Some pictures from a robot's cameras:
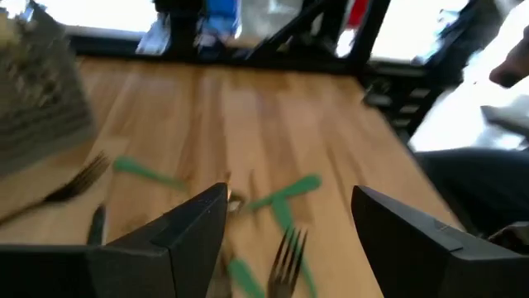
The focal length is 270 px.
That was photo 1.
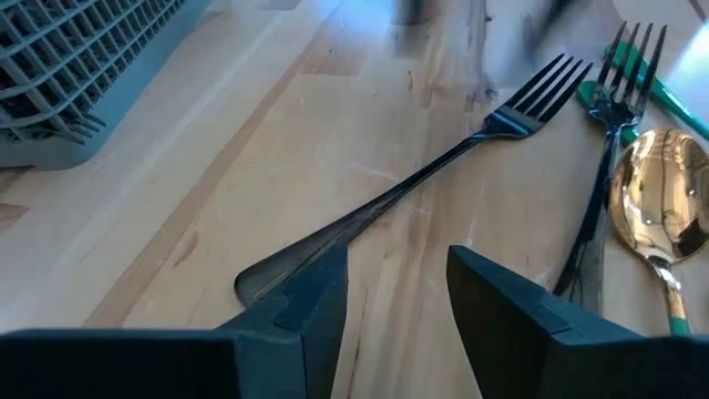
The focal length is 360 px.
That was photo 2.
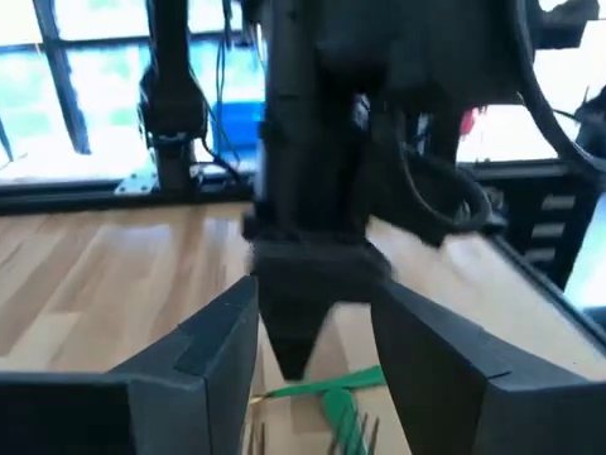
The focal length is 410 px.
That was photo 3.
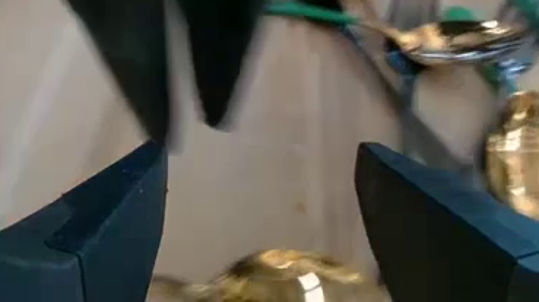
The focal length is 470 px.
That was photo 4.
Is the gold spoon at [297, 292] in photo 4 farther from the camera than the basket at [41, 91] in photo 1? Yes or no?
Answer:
No.
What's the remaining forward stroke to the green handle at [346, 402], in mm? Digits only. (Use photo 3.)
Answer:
113
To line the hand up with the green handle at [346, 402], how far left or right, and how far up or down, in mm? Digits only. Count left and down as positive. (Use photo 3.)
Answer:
[-37, 138]
